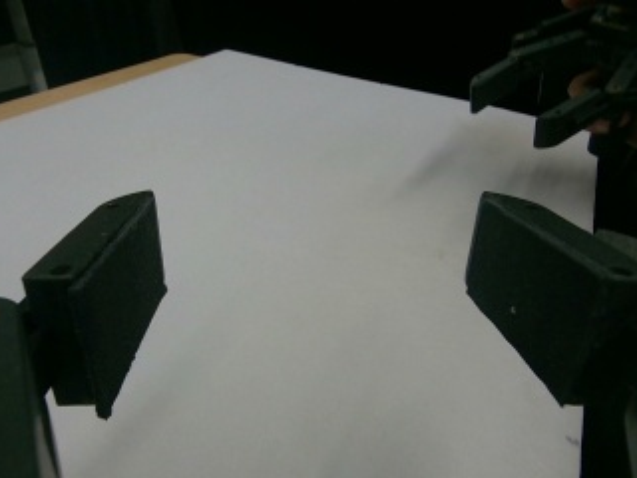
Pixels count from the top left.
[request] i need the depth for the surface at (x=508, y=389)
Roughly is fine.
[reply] About 0.21 m
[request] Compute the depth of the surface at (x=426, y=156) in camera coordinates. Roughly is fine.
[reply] About 0.42 m
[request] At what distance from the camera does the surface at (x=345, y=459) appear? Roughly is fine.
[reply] About 0.18 m
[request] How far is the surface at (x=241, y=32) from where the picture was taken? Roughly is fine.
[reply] About 0.96 m
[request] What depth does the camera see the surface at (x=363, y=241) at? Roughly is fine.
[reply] About 0.30 m
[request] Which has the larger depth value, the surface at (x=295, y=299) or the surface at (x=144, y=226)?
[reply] The surface at (x=295, y=299)
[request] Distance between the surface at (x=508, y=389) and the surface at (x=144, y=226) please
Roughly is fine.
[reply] About 0.19 m
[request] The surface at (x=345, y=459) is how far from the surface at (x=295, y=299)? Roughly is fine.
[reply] About 0.09 m
